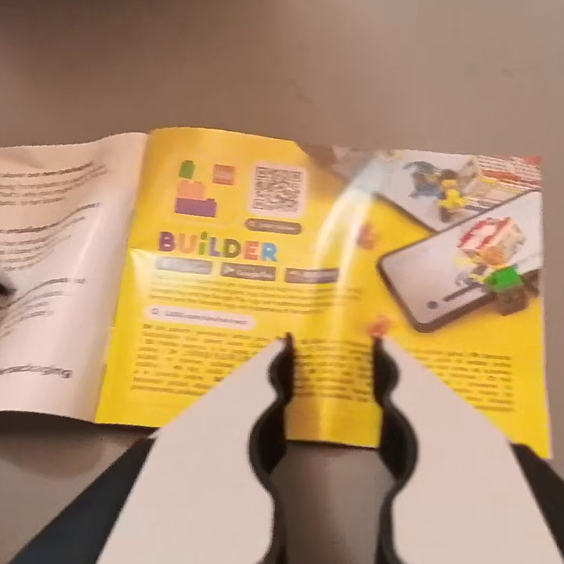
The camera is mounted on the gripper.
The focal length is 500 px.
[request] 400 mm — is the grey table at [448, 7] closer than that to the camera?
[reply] yes
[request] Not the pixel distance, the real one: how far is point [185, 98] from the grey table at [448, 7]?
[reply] approx. 106 mm
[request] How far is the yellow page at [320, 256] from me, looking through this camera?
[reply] approx. 169 mm
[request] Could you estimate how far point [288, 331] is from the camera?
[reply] approx. 158 mm
